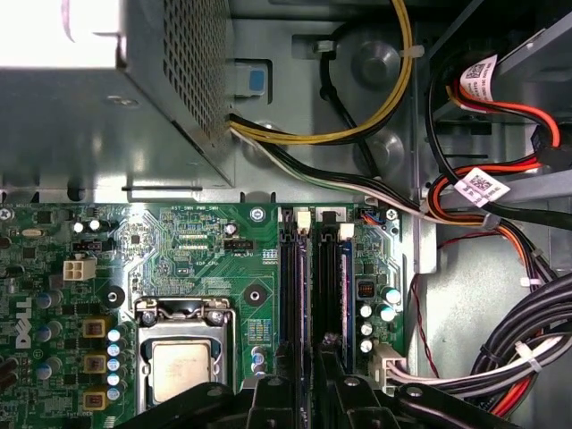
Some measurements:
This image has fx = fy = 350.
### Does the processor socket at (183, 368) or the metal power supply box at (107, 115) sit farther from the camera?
the processor socket

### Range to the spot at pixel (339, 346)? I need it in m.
0.175 meters

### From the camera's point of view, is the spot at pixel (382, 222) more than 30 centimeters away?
no

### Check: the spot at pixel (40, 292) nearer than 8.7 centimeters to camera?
no

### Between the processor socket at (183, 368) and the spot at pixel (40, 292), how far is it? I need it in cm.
8.4 centimeters

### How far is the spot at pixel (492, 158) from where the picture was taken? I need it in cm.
20.3 centimeters

